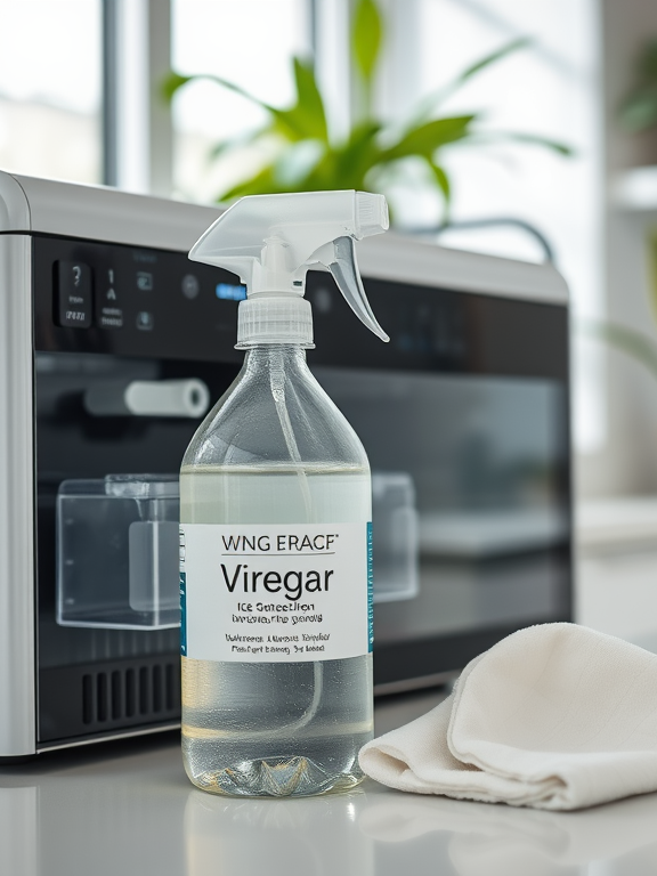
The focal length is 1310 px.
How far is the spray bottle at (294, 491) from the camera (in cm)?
51.5
